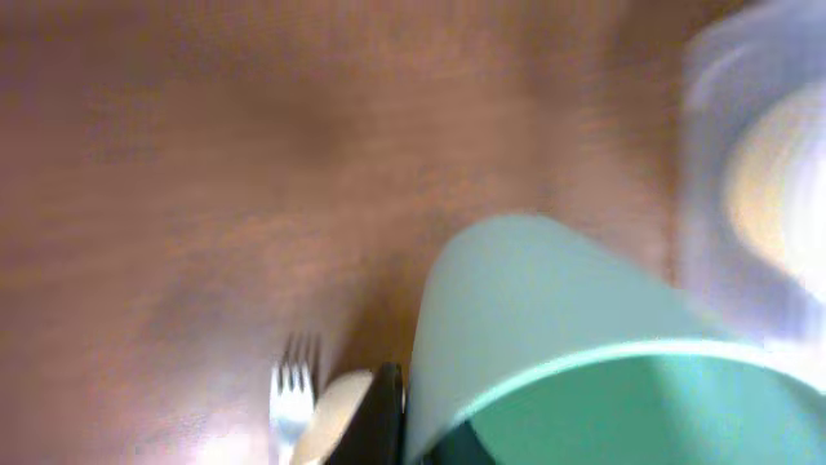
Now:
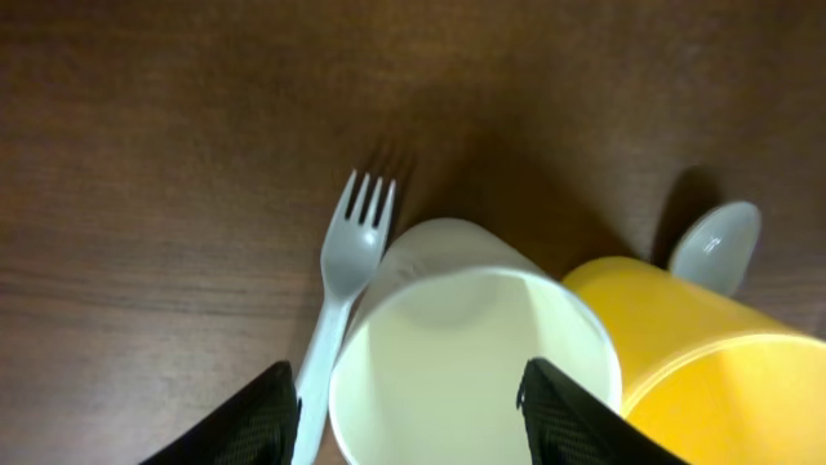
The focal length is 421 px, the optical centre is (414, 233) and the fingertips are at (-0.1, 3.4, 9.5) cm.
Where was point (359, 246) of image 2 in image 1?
[295, 410]
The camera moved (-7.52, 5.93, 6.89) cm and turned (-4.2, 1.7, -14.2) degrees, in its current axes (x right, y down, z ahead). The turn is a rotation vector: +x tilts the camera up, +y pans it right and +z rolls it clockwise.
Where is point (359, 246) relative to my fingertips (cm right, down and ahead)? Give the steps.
In image 1: (295, 410)
Lens distortion: small
With the camera's turn undone = (295, 410) rotated by (4.2, -1.7, 14.2) degrees = (249, 341)
Disparity in x = 249 - 359 = -110 px
Pixels from centre = 249 - 414 = -165 px
Depth = (focal length * move right - pixels from centre * move ahead) / disparity = (421 * (-7.52) - (-165) * 6.89) / (-110) = (-3165.92 - (-1136.85)) / (-110) = -2029.07 / (-110) = 18.4 cm
Right of the camera = (x - centre x) * depth / focal length = (359 - 414) * 18.4 / 421 = -2.4 cm
Down from the camera = (y - centre y) * depth / focal length = (246 - 233) * 18.4 / 421 = 0.6 cm
From the fingertips = (right, down, depth) - fingertips = (-2.4, 0.6, 18.4) - (-0.1, 3.4, 9.5) = (-2.3, -2.8, 8.9) cm
Would the fingertips close on that exact spot? no
